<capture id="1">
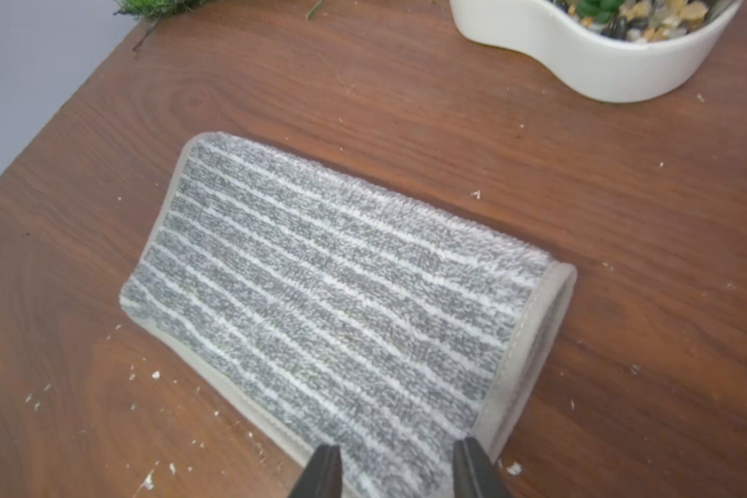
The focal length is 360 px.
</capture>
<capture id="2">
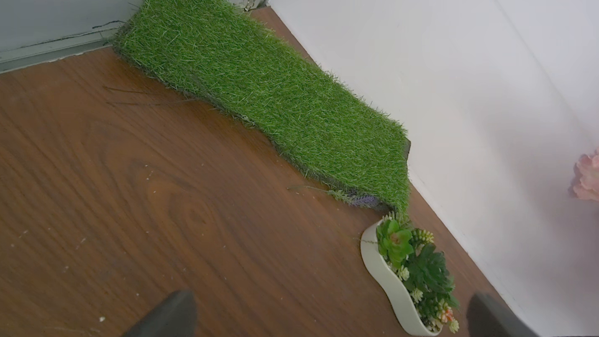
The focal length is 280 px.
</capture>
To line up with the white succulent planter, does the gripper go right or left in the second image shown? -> right
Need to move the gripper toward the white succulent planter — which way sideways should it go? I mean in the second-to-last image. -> right
